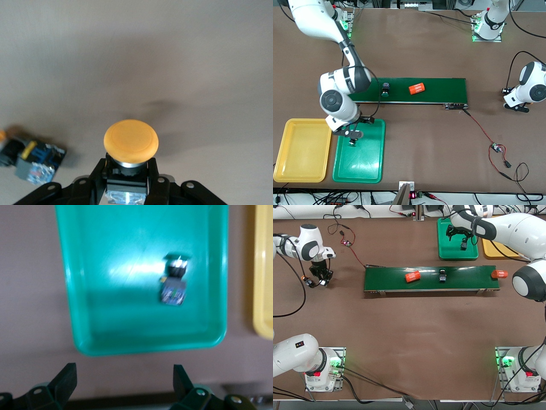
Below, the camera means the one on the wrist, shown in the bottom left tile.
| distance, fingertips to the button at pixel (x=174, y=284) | 14.8 centimeters |
